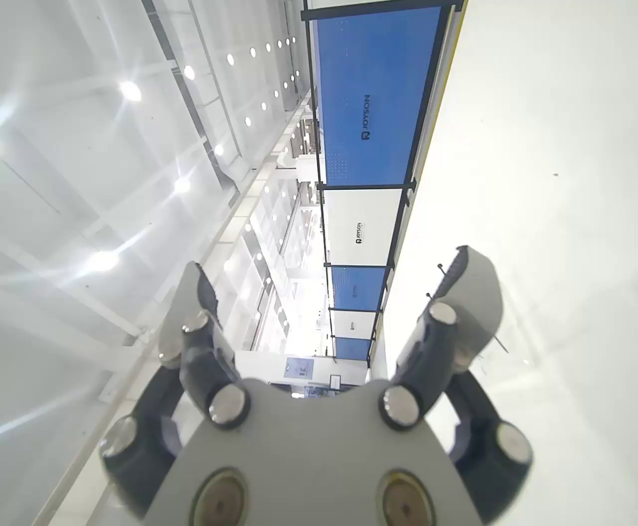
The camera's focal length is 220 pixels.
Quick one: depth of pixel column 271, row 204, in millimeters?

4979 mm

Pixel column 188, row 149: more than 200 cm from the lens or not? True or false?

true

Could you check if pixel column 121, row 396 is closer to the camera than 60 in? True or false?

false

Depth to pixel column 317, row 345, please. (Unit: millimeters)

5455 mm

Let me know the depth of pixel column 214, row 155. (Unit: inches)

143.8 in

